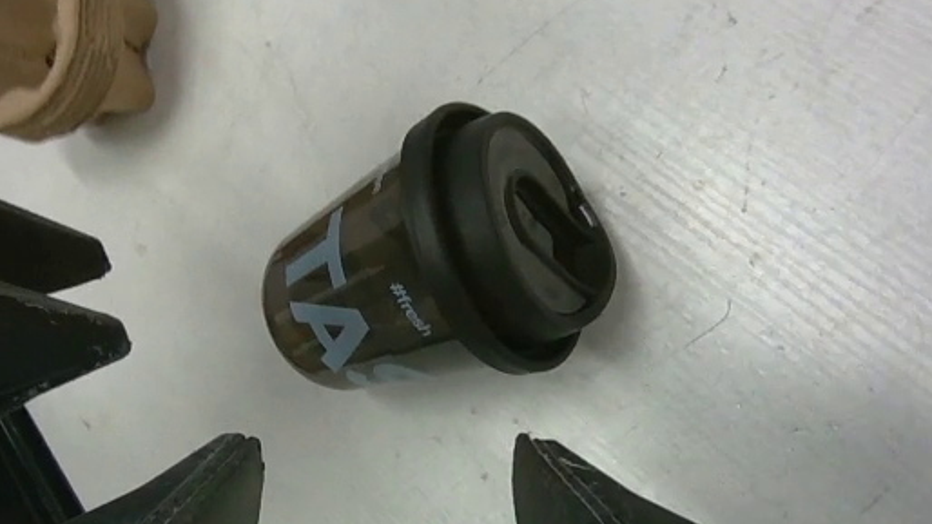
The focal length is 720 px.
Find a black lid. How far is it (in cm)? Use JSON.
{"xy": [514, 254], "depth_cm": 19.4}
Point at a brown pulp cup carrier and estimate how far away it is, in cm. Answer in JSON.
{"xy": [26, 57], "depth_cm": 39.1}
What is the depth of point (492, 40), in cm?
28.4
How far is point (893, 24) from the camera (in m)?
0.211
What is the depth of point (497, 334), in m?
0.204
